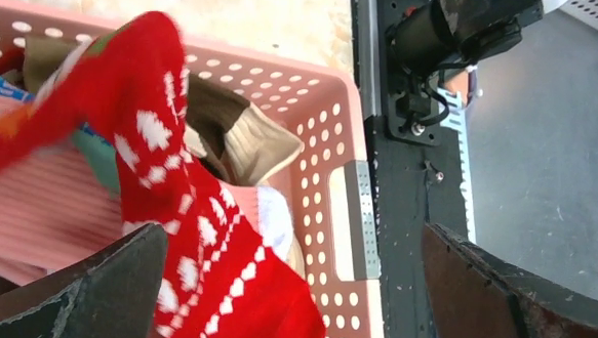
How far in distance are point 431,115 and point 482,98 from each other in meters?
0.108

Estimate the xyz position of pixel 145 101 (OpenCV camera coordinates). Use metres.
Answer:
(-0.055, -0.024, 0.158)

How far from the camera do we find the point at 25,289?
0.297 feet

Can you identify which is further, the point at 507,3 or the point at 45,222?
the point at 507,3

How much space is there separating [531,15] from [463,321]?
12.43 inches

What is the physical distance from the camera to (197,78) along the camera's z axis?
0.293m

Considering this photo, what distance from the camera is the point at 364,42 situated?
0.453m

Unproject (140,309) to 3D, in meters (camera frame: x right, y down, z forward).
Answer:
(-0.045, 0.040, 0.123)

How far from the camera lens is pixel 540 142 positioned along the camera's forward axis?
1.841ft

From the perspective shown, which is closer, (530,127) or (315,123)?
(315,123)

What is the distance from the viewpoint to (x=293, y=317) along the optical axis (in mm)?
230

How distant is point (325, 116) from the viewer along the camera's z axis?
33.2 cm

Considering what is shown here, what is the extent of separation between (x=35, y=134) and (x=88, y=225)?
0.045 meters

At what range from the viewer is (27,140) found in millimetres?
179

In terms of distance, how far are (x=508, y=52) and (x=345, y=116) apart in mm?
370

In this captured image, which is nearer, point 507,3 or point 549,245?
point 507,3

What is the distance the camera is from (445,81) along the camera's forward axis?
0.490 meters

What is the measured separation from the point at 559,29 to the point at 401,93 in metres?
0.378

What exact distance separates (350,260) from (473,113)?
0.297 meters

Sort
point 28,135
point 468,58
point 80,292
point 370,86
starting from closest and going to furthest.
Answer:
1. point 80,292
2. point 28,135
3. point 468,58
4. point 370,86

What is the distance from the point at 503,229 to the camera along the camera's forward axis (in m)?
0.485

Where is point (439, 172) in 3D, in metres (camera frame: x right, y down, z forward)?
(0.142, 0.004, 0.452)

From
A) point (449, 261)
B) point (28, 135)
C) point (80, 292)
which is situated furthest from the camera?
point (28, 135)
